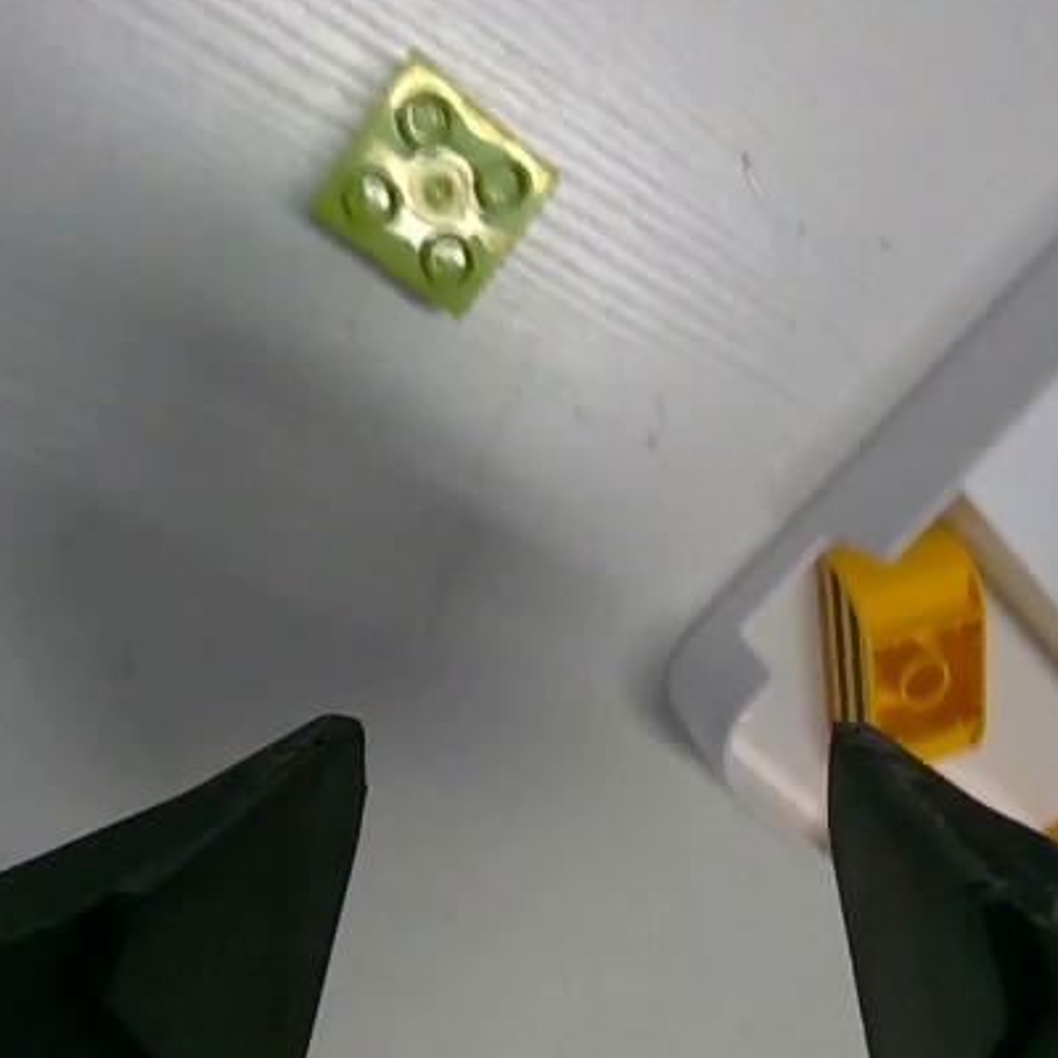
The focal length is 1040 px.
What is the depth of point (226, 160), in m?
0.184
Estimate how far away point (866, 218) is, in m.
0.223
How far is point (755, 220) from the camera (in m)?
0.216
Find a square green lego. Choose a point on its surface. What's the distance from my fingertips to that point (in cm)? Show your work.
Where the fingertips would meet: at (590, 743), depth ≈ 14.9 cm
Square green lego: at (432, 191), depth ≈ 17.7 cm
Ahead = object depth − fingertip depth = 17.7 − 14.9 = 2.8 cm
Right of the fingertips ≈ -2.8 cm
Down from the fingertips ≈ -9.1 cm
Straight-line distance = √(ahead² + right² + down²) = √(2.8² + (-2.8)² + (-9.1)²) = 9.9 cm
